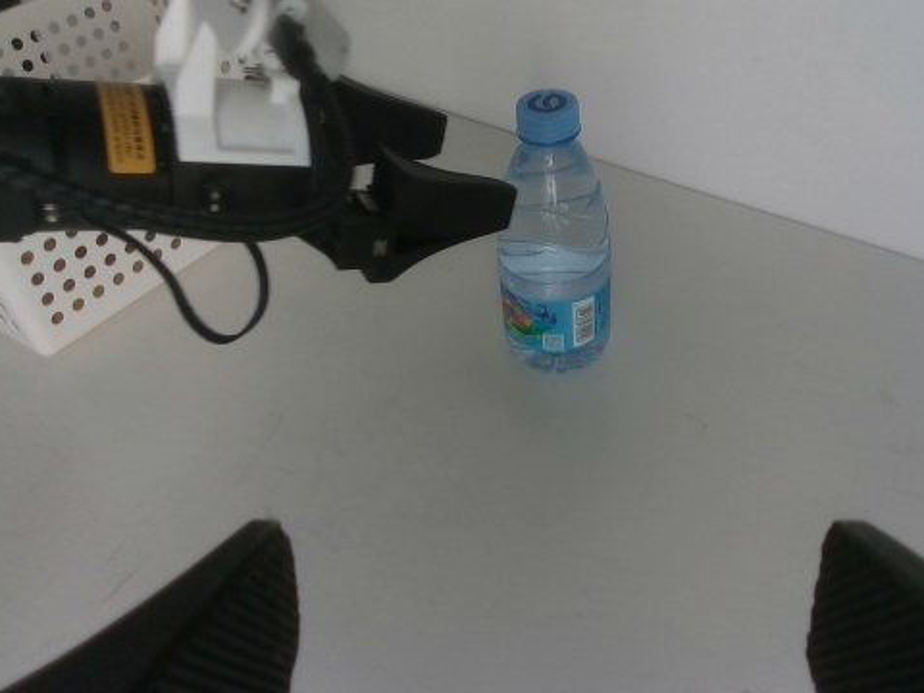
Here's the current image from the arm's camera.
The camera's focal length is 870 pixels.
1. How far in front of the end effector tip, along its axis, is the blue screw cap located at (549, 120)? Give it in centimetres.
Around 33.6 centimetres to go.
